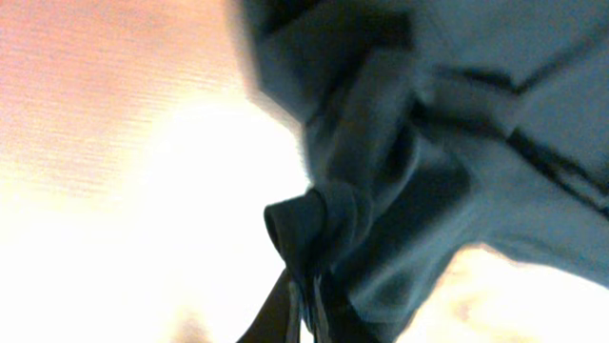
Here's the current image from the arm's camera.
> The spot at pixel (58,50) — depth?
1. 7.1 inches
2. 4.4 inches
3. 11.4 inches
1
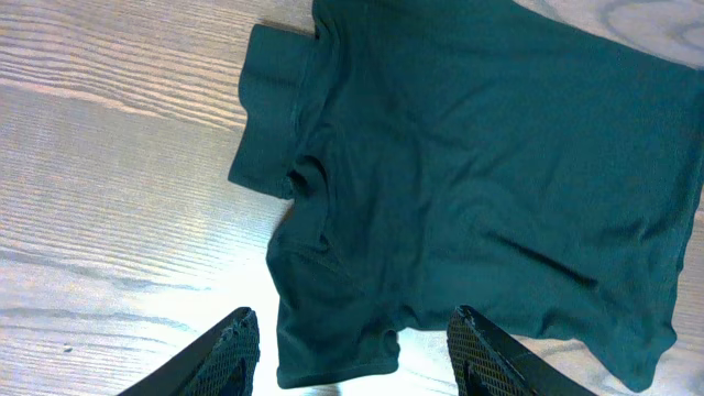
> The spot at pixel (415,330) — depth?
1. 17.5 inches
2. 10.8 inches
1
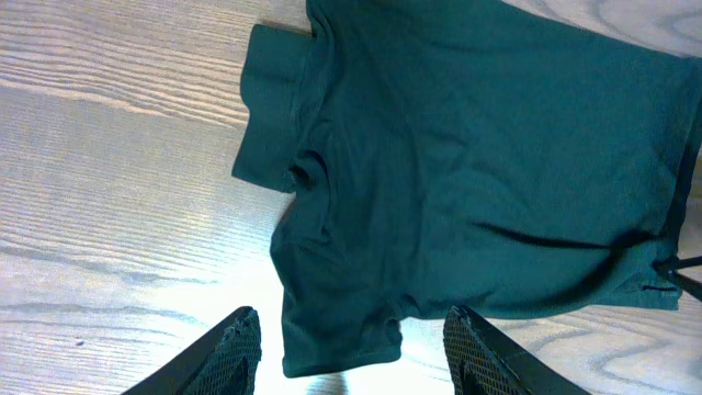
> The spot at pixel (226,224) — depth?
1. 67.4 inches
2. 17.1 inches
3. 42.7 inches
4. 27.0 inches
2
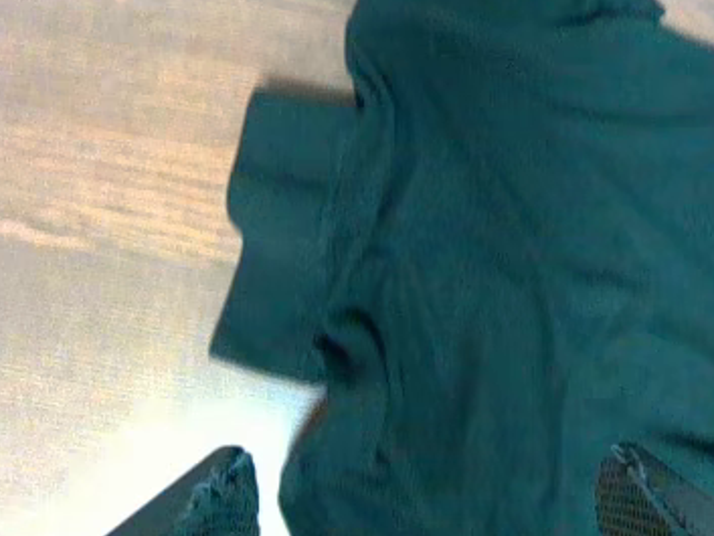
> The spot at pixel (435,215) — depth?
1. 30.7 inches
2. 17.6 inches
2
